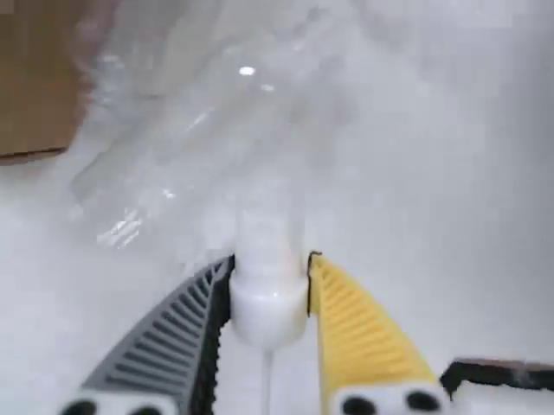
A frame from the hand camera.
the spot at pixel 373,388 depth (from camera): 3.1 inches
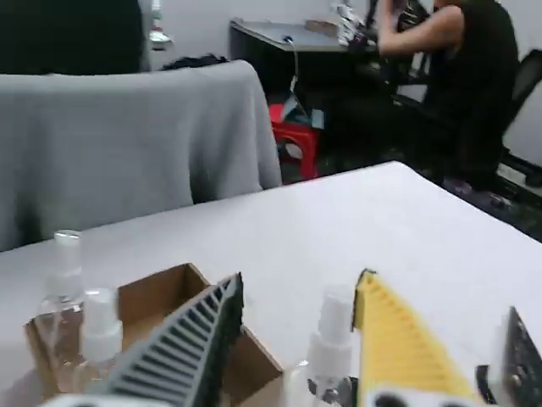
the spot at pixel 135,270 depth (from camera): 20.3 inches
